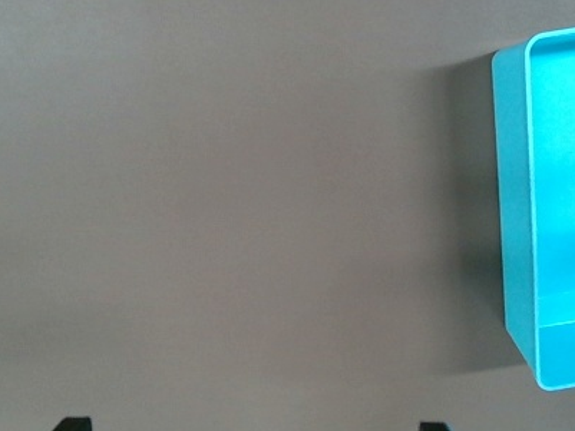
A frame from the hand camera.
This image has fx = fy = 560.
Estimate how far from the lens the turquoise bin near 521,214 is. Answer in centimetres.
50.9
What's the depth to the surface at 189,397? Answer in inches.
24.5
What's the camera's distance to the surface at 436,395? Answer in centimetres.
62.8
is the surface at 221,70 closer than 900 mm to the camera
Yes.
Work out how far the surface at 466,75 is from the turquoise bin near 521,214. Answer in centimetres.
14.6
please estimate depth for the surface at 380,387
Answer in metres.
0.623
